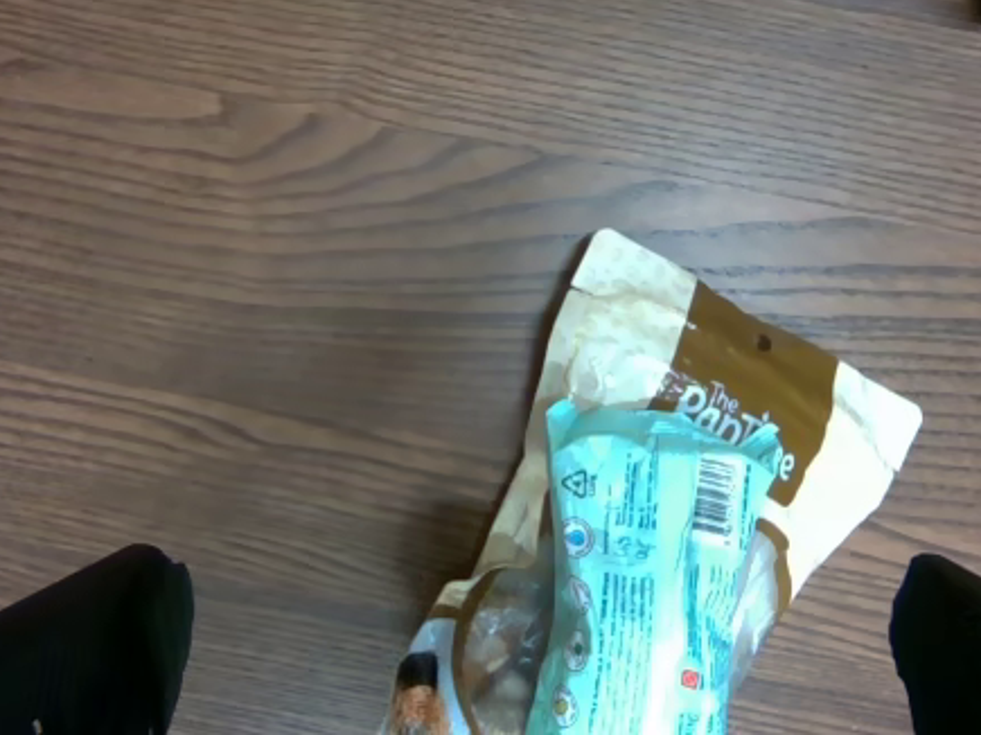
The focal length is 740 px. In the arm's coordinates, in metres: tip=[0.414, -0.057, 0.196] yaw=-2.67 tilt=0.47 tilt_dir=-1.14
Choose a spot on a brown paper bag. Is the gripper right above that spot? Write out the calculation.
Brown paper bag: pixel (763, 411)
Where the gripper would land: (516, 422)
Error right in the picture: about 0.090 m
Error up in the picture: about 0.007 m
Picture right, in the arm's axes = (cos(yaw), sin(yaw)) = (cos(-2.67), sin(-2.67)) = (-0.891, -0.454)
Picture up, in the arm's axes = (-sin(yaw), cos(yaw)) = (0.454, -0.891)
Move = error right * picture right + error up * picture up = 0.090 * (-0.891, -0.454) + 0.007 * (0.454, -0.891) = (-0.077, -0.047) m
New position = tip + move = (0.414, -0.057) + (-0.077, -0.047) = (0.337, -0.104) m
Distance to move = sqrt((-0.077)^2 + (-0.047)^2) = 0.090 m
Lined up (within 0.02 m)? 0.090 >= 0.02, so no
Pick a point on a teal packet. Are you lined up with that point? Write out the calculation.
Teal packet: pixel (657, 578)
Where the gripper would land: (516, 422)
Error right in the picture: about 0.046 m
Error up in the picture: about -0.045 m
Picture right, in the arm's axes = (cos(yaw), sin(yaw)) = (cos(-2.67), sin(-2.67)) = (-0.891, -0.454)
Picture up, in the arm's axes = (-sin(yaw), cos(yaw)) = (0.454, -0.891)
Move = error right * picture right + error up * picture up = 0.046 * (-0.891, -0.454) + (-0.045) * (0.454, -0.891) = (-0.061, 0.019) m
New position = tip + move = (0.414, -0.057) + (-0.061, 0.019) = (0.353, -0.038) m
Distance to move = sqrt((-0.061)^2 + 0.019^2) = 0.064 m
Lined up (within 0.02 m)? 0.064 >= 0.02, so no
